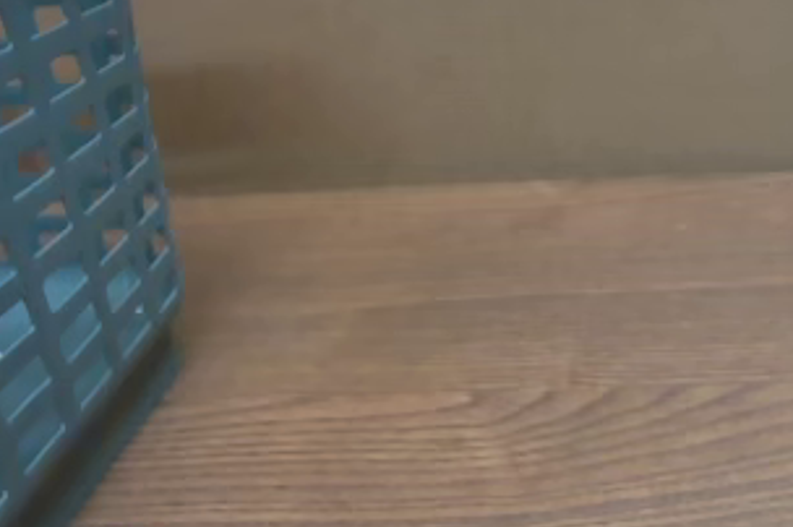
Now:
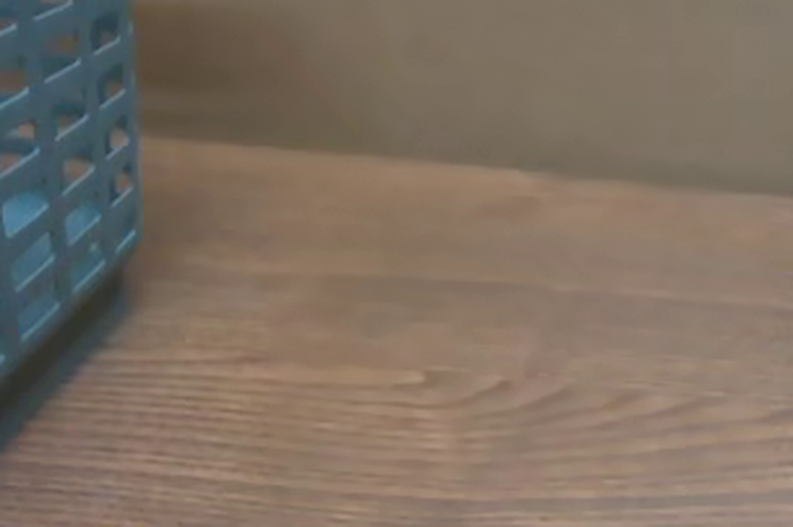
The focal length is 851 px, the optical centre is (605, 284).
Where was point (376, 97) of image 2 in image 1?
[395, 128]
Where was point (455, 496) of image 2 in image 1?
[511, 511]
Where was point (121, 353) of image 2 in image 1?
[178, 409]
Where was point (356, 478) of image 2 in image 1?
[412, 504]
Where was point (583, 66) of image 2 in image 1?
[592, 69]
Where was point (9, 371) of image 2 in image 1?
[71, 440]
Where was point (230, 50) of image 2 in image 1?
[250, 103]
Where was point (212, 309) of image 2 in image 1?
[260, 355]
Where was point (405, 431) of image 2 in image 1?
[456, 452]
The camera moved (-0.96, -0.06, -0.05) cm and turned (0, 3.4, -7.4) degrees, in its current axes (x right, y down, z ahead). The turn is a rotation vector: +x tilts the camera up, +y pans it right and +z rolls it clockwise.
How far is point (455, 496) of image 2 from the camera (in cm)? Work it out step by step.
Match in image 1: (511, 511)
Lens distortion: small
Without the rotation = (511, 511) rotated by (0, -3.4, 7.4) degrees = (431, 496)
Shift in x = 431 − 455 = -24 px
Pixels from centre = 431 − 605 = -174 px
Depth = (focal length × move right − pixels from centre × move ahead) ÷ shift = (851 × (-0.96) − (-174) × (-0.05)) ÷ (-24) = (-816.96 − 8.7) ÷ (-24) = -825.66 ÷ (-24) = 34.4 cm
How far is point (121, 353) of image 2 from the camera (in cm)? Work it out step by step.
Match in image 1: (178, 409)
Lens distortion: small
Without the rotation = (178, 409) rotated by (0, -3.4, 7.4) degrees = (100, 352)
Shift in x = 100 − 121 = -21 px
Pixels from centre = 100 − 605 = -505 px
Depth = (focal length × move right − pixels from centre × move ahead) ÷ shift = (851 × (-0.96) − (-505) × (-0.05)) ÷ (-21) = (-816.96 − 25.25) ÷ (-21) = -842.21 ÷ (-21) = 40.1 cm
